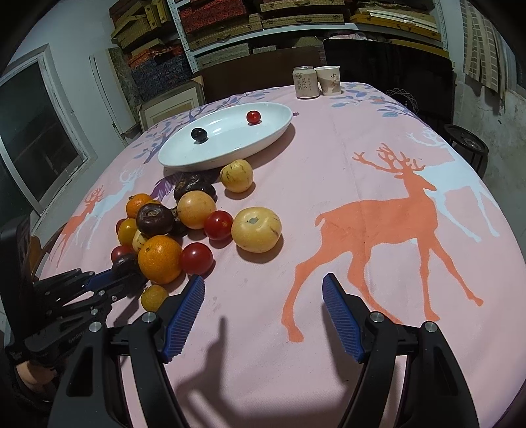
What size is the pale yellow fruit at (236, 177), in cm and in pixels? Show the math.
Real span ~ 3.8 cm
Opposite edges: (223, 185), (252, 168)
Span in pixels = sqrt((252 - 223)**2 + (185 - 168)**2) = 34 px
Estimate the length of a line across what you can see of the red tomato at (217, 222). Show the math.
Real span ~ 2.9 cm
Opposite edges: (214, 240), (221, 210)
Span in pixels = sqrt((221 - 214)**2 + (240 - 210)**2) = 31 px
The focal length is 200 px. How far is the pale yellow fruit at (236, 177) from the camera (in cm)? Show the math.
Distance from the camera = focal length * real span / span in pixels = 200 * 3.8 / 34 = 22.4 cm
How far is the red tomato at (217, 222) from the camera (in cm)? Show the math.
Distance from the camera = focal length * real span / span in pixels = 200 * 2.9 / 31 = 18.7 cm
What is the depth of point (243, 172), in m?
0.222
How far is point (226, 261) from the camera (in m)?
0.184
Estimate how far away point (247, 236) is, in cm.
16.5
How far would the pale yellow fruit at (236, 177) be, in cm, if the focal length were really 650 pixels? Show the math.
Distance from the camera = focal length * real span / span in pixels = 650 * 3.8 / 34 = 72.6 cm
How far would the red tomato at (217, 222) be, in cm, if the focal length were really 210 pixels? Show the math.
Distance from the camera = focal length * real span / span in pixels = 210 * 2.9 / 31 = 19.6 cm
